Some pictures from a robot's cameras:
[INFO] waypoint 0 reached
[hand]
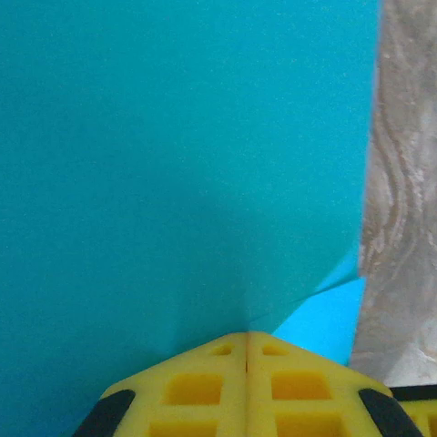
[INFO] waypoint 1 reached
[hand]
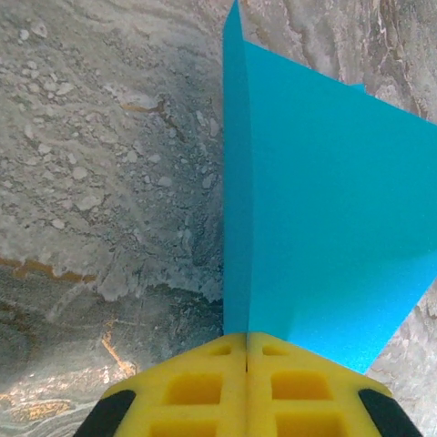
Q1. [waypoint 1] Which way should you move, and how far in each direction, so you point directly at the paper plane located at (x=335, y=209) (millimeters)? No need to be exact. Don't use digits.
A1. twenty-nine millimetres to the right / twenty-five millimetres up

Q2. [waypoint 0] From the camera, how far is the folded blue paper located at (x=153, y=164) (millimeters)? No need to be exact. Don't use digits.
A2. sixty-eight millimetres

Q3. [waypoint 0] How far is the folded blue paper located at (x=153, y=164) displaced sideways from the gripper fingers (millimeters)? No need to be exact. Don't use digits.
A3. eighteen millimetres to the left

